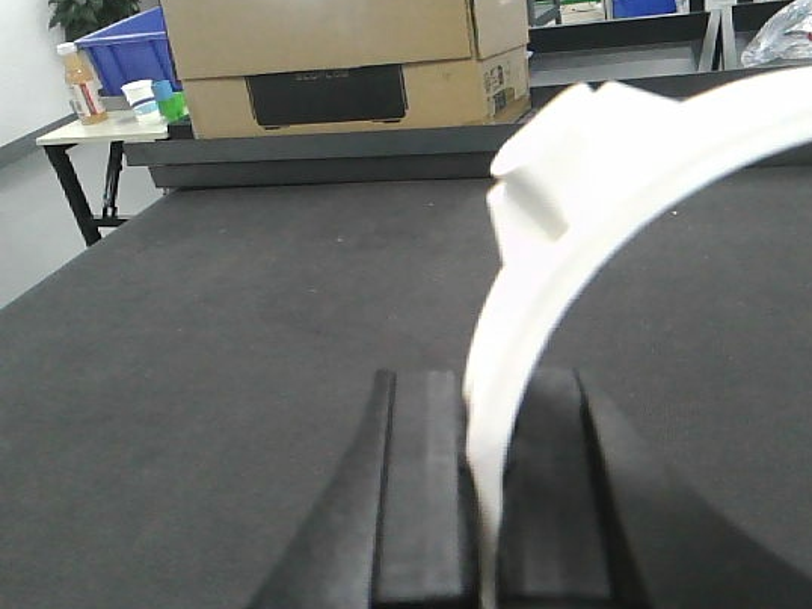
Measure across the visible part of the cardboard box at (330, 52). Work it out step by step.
True span ≈ 51.9 cm
Edges: (177, 70), (527, 31)
Span in pixels = √((527 - 177)² + (70 - 31)²) = 352 px
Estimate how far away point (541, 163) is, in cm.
9.7
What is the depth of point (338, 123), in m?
1.07
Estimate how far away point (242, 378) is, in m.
0.69
